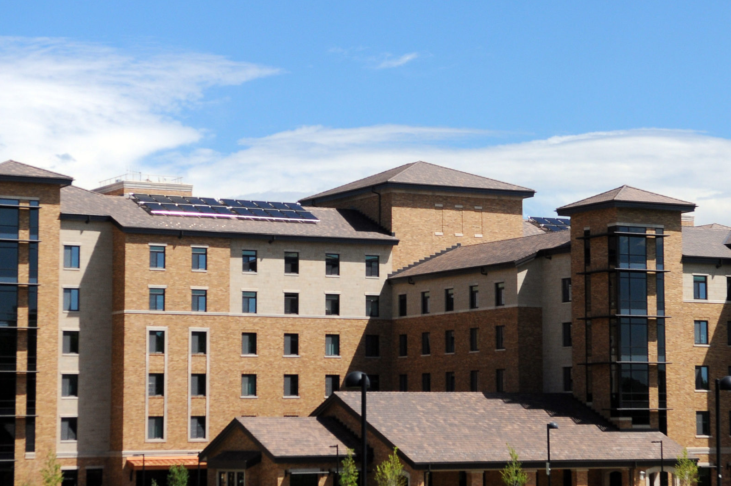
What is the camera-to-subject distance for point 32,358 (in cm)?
7812

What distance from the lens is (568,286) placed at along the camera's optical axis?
77.3 metres

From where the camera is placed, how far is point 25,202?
7806 cm

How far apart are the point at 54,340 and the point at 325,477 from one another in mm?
18481

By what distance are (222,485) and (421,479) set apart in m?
14.2

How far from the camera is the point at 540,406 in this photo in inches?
2946

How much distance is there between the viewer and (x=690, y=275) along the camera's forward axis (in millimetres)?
77608

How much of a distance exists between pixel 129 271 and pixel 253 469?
14958 mm

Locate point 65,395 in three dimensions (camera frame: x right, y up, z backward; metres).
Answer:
(-17.04, -8.69, -79.68)

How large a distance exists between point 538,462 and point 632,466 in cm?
538

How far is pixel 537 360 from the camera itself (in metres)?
78.9

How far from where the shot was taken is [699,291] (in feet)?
256

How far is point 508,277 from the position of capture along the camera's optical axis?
260 feet

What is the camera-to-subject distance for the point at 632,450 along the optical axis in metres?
70.8

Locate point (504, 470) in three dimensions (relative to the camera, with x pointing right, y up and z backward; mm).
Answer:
(6778, -11088, -67211)

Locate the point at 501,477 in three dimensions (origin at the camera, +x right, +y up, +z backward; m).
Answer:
(6.85, -11.79, -69.53)

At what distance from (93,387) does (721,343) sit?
119 ft

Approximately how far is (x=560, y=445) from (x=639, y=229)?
13.0 m
